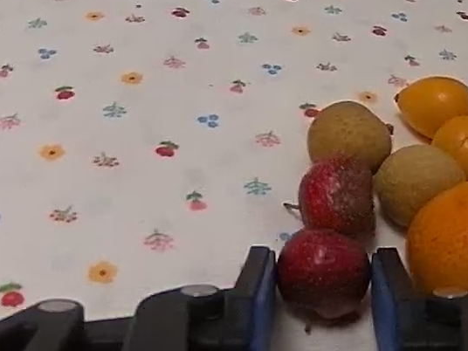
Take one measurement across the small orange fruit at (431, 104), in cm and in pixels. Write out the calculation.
True size ≈ 2.5 cm
Edges: (405, 119), (466, 86)
Size in pixels = √((466 - 405)² + (119 - 86)²) = 69 px
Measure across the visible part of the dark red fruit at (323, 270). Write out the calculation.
True size ≈ 2.1 cm
Edges: (308, 311), (338, 233)
Size in pixels = √((338 - 308)² + (311 - 233)²) = 84 px
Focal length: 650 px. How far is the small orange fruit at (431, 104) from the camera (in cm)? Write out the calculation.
Distance from the camera = focal length · true size / size in pixels = 650 · 2.5 / 69 = 23.6 cm
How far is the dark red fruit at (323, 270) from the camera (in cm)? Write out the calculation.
Distance from the camera = focal length · true size / size in pixels = 650 · 2.1 / 84 = 16.2 cm
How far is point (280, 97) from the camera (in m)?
0.242
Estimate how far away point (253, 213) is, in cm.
19.3
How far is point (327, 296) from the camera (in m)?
0.154
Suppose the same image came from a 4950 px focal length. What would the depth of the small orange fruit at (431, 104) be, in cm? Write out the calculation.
Distance from the camera = focal length · true size / size in pixels = 4950 · 2.5 / 69 = 179.3 cm
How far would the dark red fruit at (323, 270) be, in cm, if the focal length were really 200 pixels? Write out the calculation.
Distance from the camera = focal length · true size / size in pixels = 200 · 2.1 / 84 = 5.0 cm
